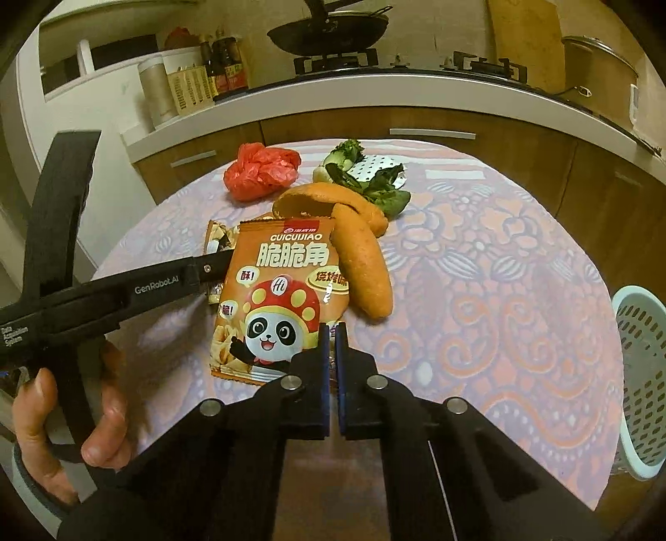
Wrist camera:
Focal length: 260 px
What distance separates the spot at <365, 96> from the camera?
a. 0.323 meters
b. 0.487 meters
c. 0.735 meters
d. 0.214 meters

a.

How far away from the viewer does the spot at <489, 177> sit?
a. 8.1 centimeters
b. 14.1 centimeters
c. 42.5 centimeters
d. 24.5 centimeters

d.

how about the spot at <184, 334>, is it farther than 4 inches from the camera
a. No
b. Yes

b.

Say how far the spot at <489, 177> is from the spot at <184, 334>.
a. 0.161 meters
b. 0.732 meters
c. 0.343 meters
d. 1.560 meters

c.

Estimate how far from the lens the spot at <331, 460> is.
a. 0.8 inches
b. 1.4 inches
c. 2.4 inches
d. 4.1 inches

d.

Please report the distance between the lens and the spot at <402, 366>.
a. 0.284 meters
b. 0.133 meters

b.

